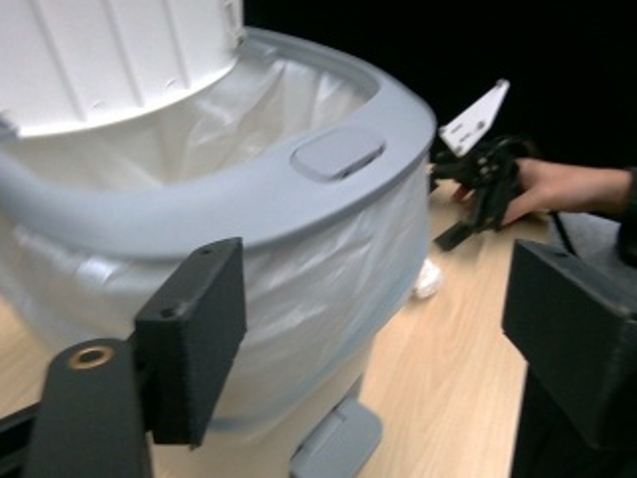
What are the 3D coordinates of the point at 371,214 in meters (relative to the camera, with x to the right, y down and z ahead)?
(0.020, -0.009, 0.159)

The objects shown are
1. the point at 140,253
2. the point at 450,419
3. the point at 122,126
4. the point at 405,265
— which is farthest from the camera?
the point at 450,419

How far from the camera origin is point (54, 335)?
0.166 m

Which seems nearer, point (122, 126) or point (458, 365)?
point (122, 126)

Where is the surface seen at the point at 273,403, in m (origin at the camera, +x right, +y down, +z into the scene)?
(-0.018, 0.066, 0.175)

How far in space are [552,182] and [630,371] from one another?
0.461 metres

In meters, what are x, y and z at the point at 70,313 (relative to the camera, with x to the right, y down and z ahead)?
(-0.082, 0.025, 0.146)

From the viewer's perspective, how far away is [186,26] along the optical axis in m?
0.252

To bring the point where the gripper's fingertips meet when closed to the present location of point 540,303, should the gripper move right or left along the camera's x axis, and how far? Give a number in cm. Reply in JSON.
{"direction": "right", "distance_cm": 3.1}

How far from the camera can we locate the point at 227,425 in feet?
0.562

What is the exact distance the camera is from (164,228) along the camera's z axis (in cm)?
13.3

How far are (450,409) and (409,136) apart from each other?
0.852 feet

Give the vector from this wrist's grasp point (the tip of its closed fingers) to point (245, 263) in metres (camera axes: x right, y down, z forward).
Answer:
(-0.037, 0.000, 0.023)

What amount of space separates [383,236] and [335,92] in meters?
0.121

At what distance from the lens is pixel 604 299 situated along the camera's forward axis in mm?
70

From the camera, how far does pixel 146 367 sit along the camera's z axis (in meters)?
0.070

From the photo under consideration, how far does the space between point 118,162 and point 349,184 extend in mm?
170

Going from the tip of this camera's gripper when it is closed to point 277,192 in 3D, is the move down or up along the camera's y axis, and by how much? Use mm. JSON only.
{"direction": "up", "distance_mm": 24}

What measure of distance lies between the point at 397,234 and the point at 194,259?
10.9 cm

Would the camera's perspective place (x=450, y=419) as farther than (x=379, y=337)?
No

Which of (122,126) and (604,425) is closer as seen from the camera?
(604,425)

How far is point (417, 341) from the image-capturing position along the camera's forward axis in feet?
1.315

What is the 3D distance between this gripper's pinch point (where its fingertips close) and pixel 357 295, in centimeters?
6.0

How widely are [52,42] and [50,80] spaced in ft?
0.057

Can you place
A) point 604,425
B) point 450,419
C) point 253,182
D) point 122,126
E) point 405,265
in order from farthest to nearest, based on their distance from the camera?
point 450,419 > point 122,126 > point 405,265 > point 253,182 > point 604,425

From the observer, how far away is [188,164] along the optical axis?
29.3cm

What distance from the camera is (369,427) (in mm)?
308
